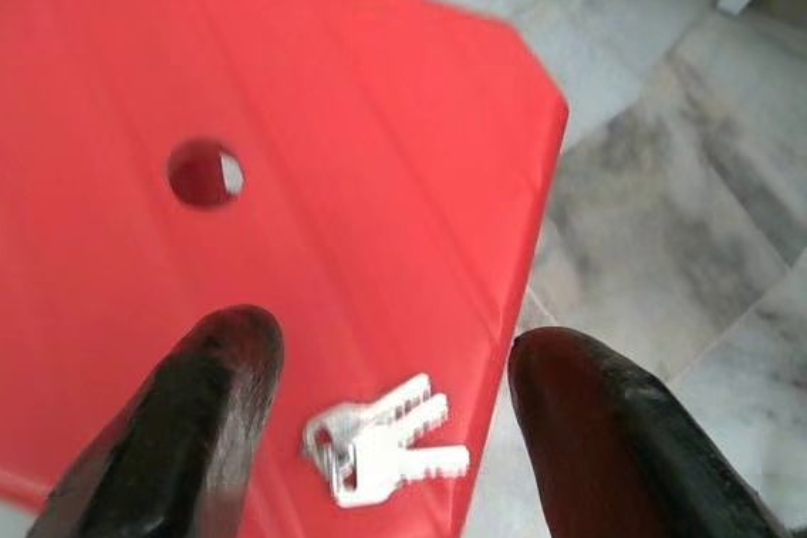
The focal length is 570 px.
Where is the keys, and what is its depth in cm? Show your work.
Location: (381, 440)
Edges: (320, 472), (443, 423)
Span in the image = sqrt((443 - 320)**2 + (472 - 423)**2) = 132 px
Physical span ~ 4.5 cm
Distance from the camera = focal length * physical span / span in the image = 570 * 4.5 / 132 = 19.4 cm
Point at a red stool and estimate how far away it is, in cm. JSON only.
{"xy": [112, 300], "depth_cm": 21.0}
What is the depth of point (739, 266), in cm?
73.7
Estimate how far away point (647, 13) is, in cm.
87.1
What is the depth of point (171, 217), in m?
0.224
